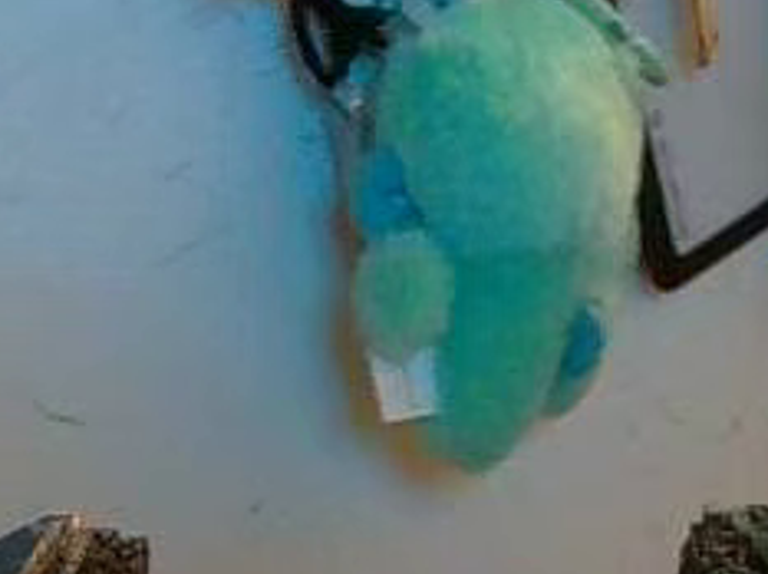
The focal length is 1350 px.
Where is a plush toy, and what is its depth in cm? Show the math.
Pixel: (496, 183)
Endpoints: (372, 95), (641, 149)
Size in the image = √((641 − 372)² + (149 − 95)²) = 274 px
Actual size ≈ 5.5 cm
Depth = focal length × actual size ÷ size in the image = 1350 × 5.5 ÷ 274 = 27.1 cm
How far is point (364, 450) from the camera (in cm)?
30.7
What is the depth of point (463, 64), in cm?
25.0
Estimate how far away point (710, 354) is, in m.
0.34
